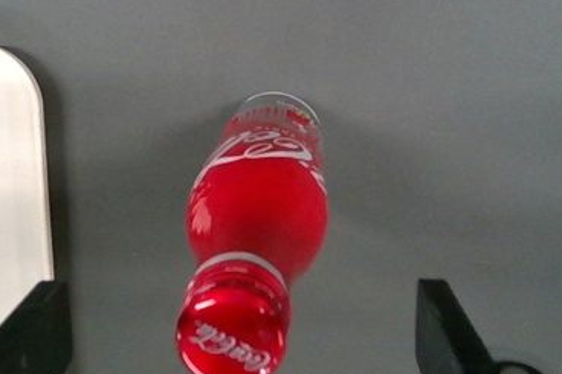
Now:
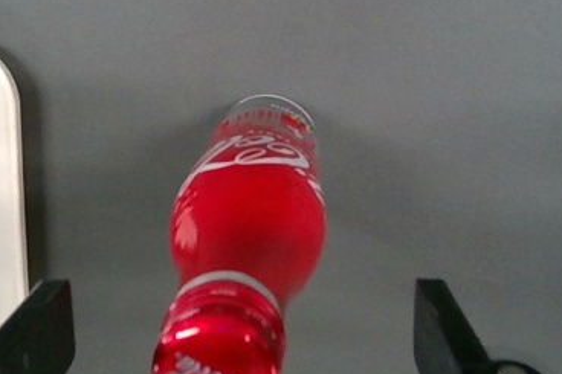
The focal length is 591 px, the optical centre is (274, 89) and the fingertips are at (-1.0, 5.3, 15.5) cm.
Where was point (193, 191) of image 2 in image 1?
[206, 183]
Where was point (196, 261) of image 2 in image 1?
[211, 244]
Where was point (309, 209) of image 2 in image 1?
[312, 198]
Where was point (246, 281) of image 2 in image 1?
[256, 261]
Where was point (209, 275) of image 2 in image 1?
[223, 255]
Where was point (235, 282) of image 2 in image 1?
[246, 261]
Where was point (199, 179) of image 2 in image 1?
[212, 172]
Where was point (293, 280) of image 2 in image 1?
[299, 261]
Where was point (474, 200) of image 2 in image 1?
[470, 189]
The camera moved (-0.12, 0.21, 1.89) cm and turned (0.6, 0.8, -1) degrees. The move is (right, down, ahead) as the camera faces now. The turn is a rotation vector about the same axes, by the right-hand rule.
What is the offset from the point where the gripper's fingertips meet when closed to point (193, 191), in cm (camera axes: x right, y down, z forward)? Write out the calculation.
Match in image 1: (206, 183)
Lens distortion: small
Without the rotation = (206, 183) rotated by (-0.6, -0.8, 1) degrees = (196, 188)
Shift in x = 196 - 193 = 3 px, too small to triangulate
Estimated depth ≈ 18.7 cm
Right of the camera = (x - centre x) · depth / focal length = (193 - 274) · 18.7 / 591 = -2.6 cm
Down from the camera = (y - centre y) · depth / focal length = (191 - 89) · 18.7 / 591 = 3.2 cm
From the fingertips = (right, down, depth) - fingertips = (-2.6, 3.2, 18.7) - (-1.0, 5.3, 15.5) = (-1.6, -2.1, 3.2) cm
Between the fingers? no
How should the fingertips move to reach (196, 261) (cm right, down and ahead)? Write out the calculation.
Match in image 1: (211, 244)
Lens distortion: small
Without the rotation = (211, 244) rotated by (-0.6, -0.8, 1) degrees = (200, 250)
Shift in y = 250 - 261 = -11 px
Pixels from centre = 250 - 89 = 161 px
Depth = (focal length · move down - pixels from centre · move ahead) / shift = (591 · 0.21 - 161 · 1.89) / (-11) = (124.11 - 304.29) / (-11) = -180.18 / (-11) = 16.4 cm
Right of the camera = (x - centre x) · depth / focal length = (196 - 274) · 16.4 / 591 = -2.2 cm
Down from the camera = (y - centre y) · depth / focal length = (261 - 89) · 16.4 / 591 = 4.8 cm
From the fingertips = (right, down, depth) - fingertips = (-2.2, 4.8, 16.4) - (-1.0, 5.3, 15.5) = (-1.2, -0.5, 0.9) cm
Between the fingers? maybe
